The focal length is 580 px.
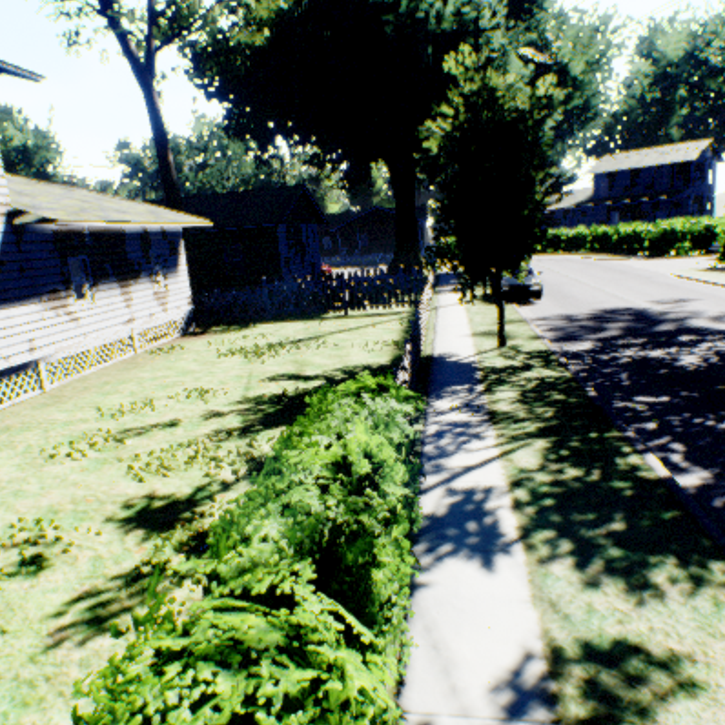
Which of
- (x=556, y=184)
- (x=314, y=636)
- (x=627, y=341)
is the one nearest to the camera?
(x=314, y=636)

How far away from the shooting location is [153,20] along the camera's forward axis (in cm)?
2773

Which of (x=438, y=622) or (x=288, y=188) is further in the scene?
(x=288, y=188)

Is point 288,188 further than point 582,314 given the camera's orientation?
Yes

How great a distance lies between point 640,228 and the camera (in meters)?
46.3

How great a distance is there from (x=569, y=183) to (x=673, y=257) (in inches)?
1268

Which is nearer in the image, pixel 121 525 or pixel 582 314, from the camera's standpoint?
pixel 121 525

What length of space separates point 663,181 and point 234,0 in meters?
53.0

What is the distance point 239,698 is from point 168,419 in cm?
1072

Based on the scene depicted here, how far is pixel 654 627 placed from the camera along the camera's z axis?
4.90 meters

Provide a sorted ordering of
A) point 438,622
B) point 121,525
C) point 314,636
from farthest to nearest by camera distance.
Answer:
point 121,525 > point 438,622 > point 314,636

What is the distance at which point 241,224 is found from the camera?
29.9 meters

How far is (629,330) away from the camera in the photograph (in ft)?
58.5

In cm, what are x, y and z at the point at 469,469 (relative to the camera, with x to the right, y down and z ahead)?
(152, 154, 839)

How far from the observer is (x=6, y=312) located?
14.5 meters

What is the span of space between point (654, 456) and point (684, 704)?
5.05 m

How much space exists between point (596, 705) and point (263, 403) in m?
9.84

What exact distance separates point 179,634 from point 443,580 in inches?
134

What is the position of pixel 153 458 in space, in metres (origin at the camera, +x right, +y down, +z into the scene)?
(-3.64, 1.67, 9.98)

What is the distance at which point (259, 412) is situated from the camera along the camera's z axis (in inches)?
486

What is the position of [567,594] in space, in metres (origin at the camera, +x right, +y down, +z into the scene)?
(1.88, 2.15, 5.40)

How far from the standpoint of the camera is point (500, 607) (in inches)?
208

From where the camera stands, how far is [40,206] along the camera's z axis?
637 inches
